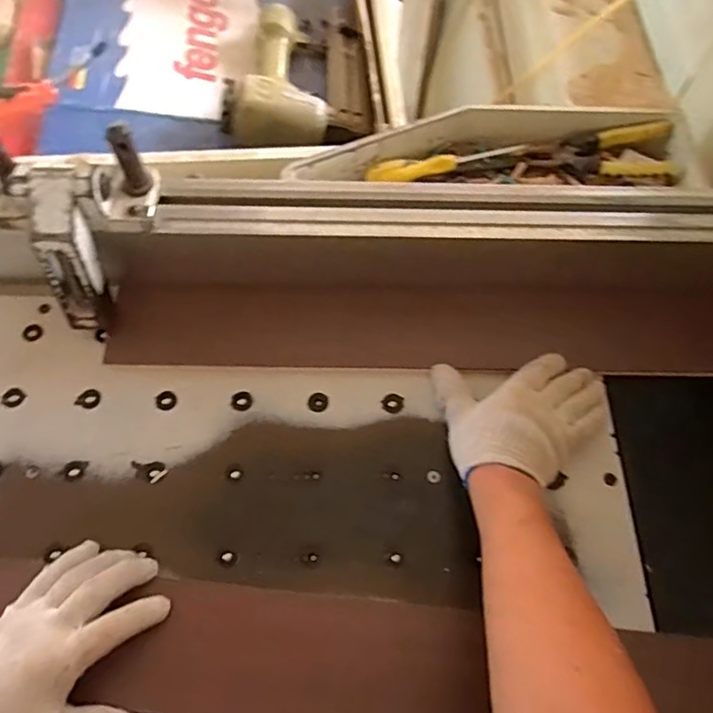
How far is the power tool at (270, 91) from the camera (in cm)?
84.1
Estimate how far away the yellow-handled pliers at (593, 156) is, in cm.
72.9
